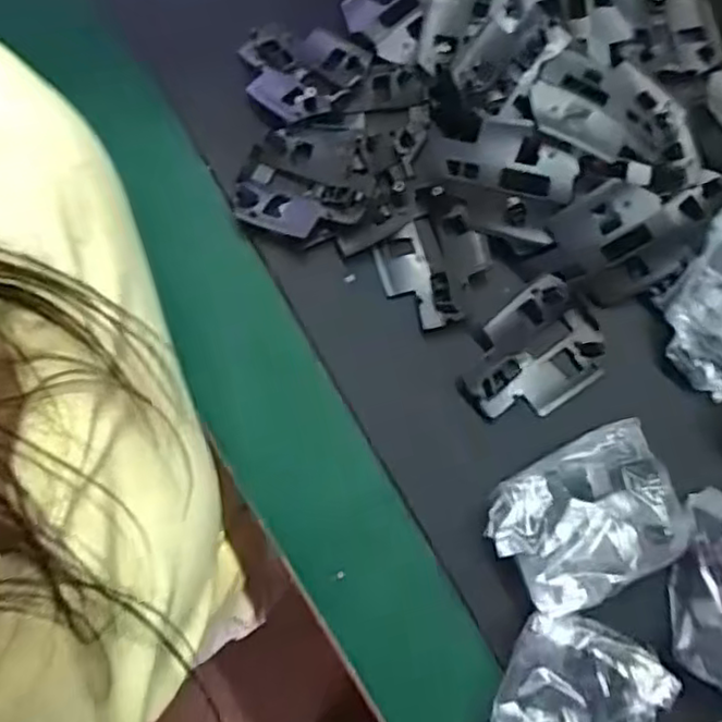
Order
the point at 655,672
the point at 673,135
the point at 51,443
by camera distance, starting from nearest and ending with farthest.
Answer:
the point at 51,443 → the point at 655,672 → the point at 673,135

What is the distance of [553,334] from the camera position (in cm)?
33.3

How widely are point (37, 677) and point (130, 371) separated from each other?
0.089 m

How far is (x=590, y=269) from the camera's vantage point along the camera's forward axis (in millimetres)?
314

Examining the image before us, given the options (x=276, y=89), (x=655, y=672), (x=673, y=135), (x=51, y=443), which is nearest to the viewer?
(x=51, y=443)

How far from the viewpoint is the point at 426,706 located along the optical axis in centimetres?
33.5

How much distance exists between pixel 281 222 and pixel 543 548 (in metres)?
0.187

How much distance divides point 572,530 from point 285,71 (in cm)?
25.8

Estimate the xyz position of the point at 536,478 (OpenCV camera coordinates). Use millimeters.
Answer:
(75, 48, 306)

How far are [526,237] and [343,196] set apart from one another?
0.088 m

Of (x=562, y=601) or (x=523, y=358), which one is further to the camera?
(x=523, y=358)

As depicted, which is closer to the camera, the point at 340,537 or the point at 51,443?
the point at 51,443

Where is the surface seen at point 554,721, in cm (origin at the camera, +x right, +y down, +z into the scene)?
(8.1, 14.4, 30.7)

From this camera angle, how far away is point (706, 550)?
0.972 feet

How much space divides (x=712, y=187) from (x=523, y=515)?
173 mm

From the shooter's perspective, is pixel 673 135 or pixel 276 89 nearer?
pixel 673 135

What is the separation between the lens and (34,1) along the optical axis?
0.414 meters

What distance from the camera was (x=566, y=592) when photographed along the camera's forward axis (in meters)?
0.302

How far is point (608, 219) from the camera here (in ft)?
1.001

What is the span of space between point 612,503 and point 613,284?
0.097m

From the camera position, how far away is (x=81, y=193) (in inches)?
10.77

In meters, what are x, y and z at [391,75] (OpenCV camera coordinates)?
(0.016, -0.144, 0.347)

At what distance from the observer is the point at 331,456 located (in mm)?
379
